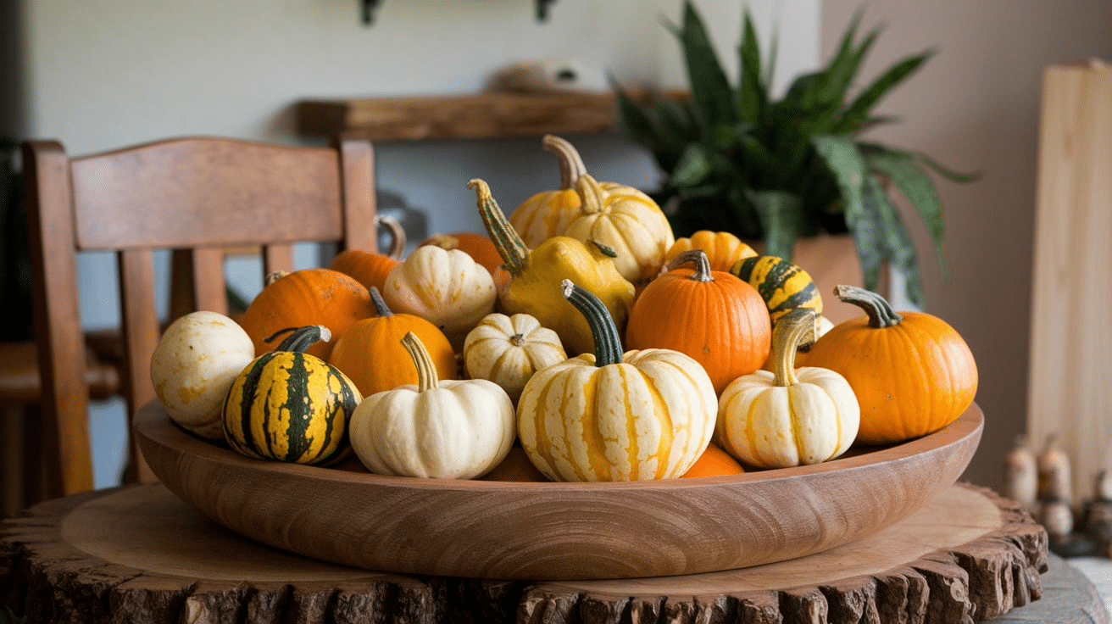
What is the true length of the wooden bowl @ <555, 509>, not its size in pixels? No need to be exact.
about 40 cm

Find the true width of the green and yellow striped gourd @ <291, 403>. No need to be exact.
about 7 cm

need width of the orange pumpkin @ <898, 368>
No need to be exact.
about 10 cm

